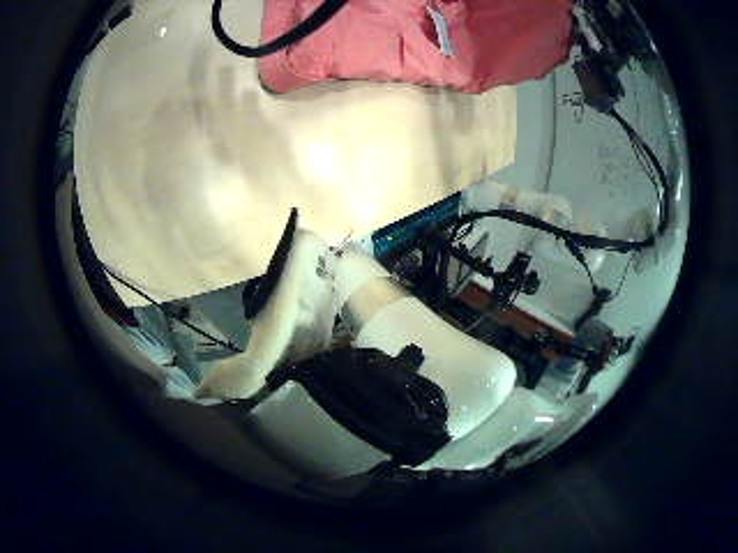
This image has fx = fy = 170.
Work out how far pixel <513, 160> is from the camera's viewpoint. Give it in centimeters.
63.4
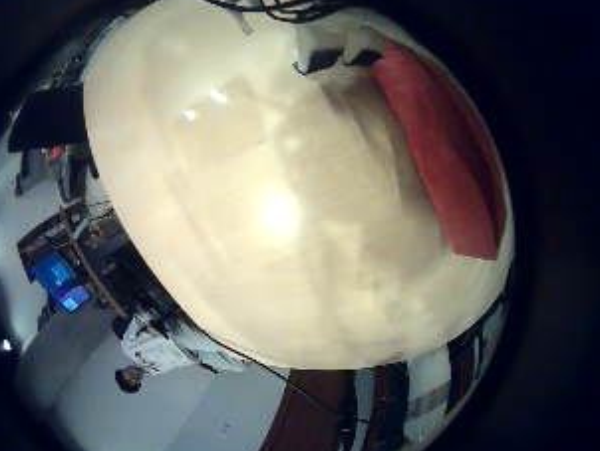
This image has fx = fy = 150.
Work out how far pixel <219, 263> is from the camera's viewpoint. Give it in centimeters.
11.9
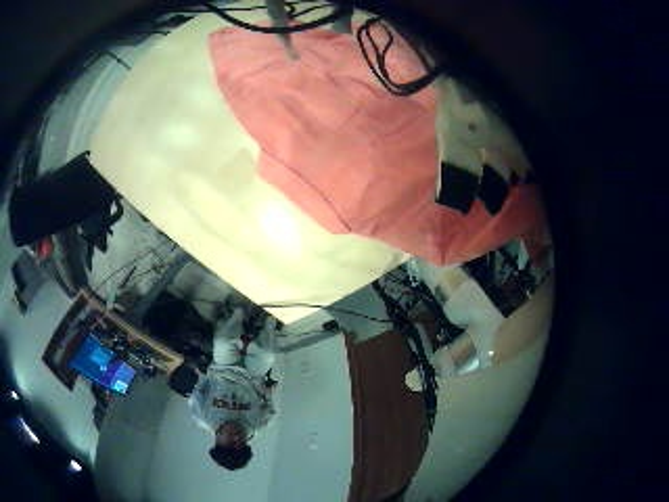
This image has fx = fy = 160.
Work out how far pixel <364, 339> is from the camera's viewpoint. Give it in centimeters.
150.1
